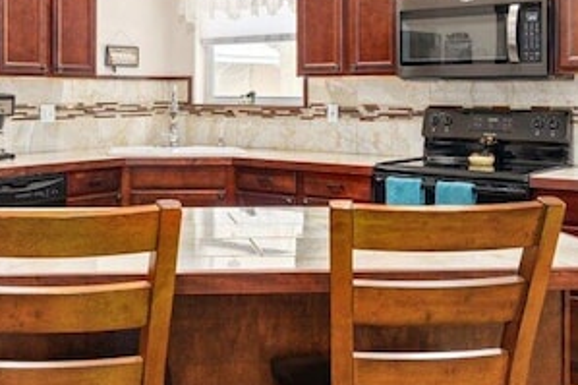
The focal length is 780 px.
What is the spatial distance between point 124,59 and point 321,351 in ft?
12.3

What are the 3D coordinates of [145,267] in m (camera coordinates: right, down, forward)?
(-0.30, 0.16, 1.62)

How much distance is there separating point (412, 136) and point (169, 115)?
6.09 feet

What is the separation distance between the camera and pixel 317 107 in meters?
5.14

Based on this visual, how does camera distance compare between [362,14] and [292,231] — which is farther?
[362,14]

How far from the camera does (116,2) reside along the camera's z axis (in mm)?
5192

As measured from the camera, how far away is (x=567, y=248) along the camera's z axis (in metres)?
1.99

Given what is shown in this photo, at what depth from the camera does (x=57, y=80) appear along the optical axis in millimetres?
4849

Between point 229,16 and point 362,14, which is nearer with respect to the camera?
point 362,14

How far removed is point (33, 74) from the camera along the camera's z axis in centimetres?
430

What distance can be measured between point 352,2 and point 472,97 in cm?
86

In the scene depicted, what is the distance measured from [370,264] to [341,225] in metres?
0.29

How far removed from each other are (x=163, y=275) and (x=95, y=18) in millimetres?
3632

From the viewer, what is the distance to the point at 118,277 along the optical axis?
5.15ft

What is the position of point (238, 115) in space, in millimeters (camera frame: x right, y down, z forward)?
(-357, -545, 5494)

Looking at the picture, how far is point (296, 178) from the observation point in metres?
4.50

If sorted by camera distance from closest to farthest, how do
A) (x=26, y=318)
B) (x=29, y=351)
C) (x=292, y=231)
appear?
(x=26, y=318), (x=29, y=351), (x=292, y=231)

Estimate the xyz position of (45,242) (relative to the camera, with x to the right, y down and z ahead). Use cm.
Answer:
(-43, 9, 134)

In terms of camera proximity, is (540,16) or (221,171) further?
(221,171)

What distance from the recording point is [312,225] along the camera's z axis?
2197 mm

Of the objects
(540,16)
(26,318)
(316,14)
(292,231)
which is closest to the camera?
(26,318)

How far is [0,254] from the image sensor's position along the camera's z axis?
52.4 inches

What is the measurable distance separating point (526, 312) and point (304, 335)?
513mm
